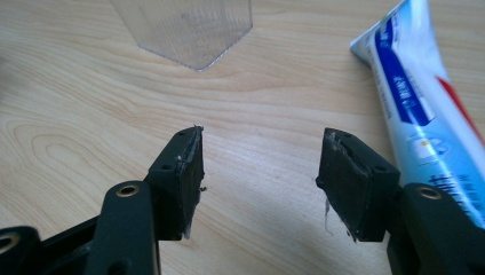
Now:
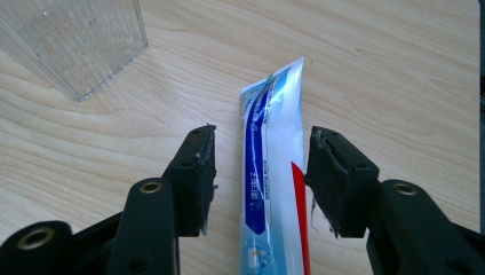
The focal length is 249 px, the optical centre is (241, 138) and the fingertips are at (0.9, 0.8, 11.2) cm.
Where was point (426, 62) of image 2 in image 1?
out of view
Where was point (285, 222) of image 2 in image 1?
[451, 119]
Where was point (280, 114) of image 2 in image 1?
[411, 33]
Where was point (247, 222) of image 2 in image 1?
[404, 119]
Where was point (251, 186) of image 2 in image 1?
[398, 89]
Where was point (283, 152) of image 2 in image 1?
[424, 69]
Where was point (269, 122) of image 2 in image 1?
[400, 39]
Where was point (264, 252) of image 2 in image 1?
[438, 141]
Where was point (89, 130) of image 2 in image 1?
[213, 89]
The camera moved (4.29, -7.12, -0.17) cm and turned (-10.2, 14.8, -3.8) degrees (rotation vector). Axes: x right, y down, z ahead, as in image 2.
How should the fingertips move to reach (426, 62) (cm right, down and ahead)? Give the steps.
Match in image 1: out of view, so can't triangulate
Depth by eye ≈ 24.6 cm
Right of the camera ≈ 18.5 cm
Down from the camera ≈ -7.6 cm
From the fingertips = (right, down, depth) − fingertips = (18.5, -7.6, 24.6) − (0.9, 0.8, 11.2) = (17.6, -8.4, 13.4) cm
Is that point where the fingertips would close? no
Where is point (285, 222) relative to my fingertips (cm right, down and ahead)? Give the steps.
Match in image 1: (451, 119)
Lens distortion: small
Without the rotation = (451, 119) rotated by (10.2, -14.8, 3.8) degrees = (364, 90)
Disparity in y = 90 − 222 = -132 px
Pixels from centre = 90 − 138 = -48 px
Depth = (focal length × move down − pixels from centre × move ahead) ÷ disparity = (249 × (-7.12) − (-48) × (-0.17)) ÷ (-132) = (-1772.88 − 8.16) ÷ (-132) = -1781.04 ÷ (-132) = 13.5 cm
Right of the camera = (x − centre x) × depth ÷ focal length = (285 − 241) × 13.5 ÷ 249 = 2.4 cm
Down from the camera = (y − centre y) × depth ÷ focal length = (222 − 138) × 13.5 ÷ 249 = 4.6 cm
From the fingertips = (right, down, depth) − fingertips = (2.4, 4.6, 13.5) − (0.9, 0.8, 11.2) = (1.5, 3.8, 2.3) cm
Is that point where the fingertips would close? no
